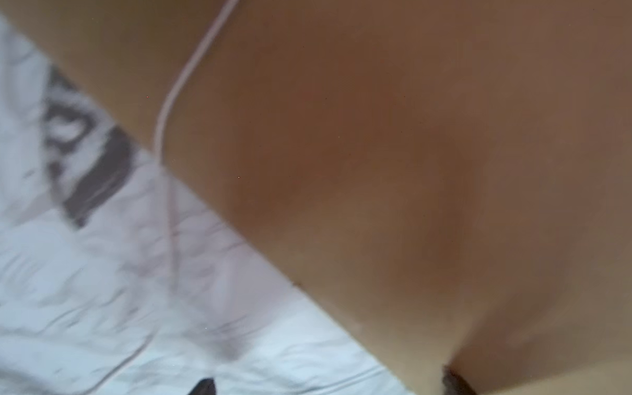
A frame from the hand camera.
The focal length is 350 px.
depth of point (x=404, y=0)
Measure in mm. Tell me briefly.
About 65 mm from the camera.

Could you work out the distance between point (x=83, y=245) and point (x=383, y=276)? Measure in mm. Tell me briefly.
Somewhere around 80 mm.

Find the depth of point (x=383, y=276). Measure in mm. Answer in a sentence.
Its depth is about 87 mm.

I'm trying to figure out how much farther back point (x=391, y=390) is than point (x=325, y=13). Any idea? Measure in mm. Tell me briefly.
by 33 mm

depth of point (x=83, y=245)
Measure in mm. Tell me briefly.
Close to 97 mm.

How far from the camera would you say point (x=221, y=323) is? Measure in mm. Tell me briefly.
101 mm, roughly.

